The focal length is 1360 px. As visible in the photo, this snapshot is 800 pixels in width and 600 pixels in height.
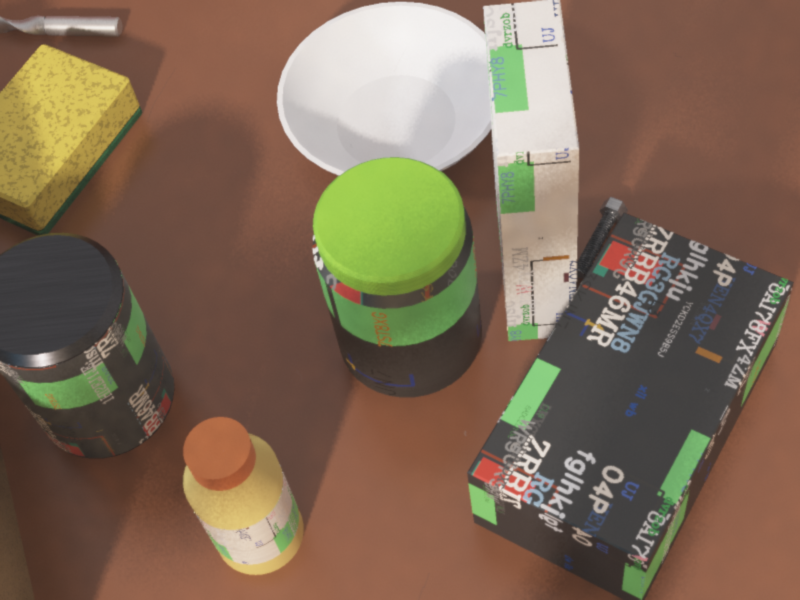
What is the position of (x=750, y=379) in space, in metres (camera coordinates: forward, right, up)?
(0.665, 0.171, -0.039)

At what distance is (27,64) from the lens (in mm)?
820

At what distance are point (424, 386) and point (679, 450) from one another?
0.470 feet

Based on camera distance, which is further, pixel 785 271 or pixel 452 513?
pixel 785 271

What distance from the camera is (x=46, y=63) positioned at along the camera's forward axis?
2.687 feet

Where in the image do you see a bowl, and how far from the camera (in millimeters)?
[387, 88], 821 millimeters

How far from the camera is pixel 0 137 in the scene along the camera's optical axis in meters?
0.793

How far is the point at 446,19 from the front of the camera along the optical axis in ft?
2.649

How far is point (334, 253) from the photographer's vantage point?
627mm

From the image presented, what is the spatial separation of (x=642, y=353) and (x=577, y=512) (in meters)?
0.087

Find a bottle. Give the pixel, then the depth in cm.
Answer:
[241, 496], 60.9 cm

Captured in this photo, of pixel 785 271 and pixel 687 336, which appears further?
pixel 785 271

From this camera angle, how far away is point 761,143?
30.64 inches

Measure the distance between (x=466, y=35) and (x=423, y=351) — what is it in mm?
226

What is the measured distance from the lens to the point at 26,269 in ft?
2.129

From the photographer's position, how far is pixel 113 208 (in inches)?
31.50

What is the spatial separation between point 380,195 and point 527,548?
0.611ft

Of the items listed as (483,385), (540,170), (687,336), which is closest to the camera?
(540,170)

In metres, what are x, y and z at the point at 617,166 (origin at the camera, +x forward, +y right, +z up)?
(0.780, 0.124, 0.076)
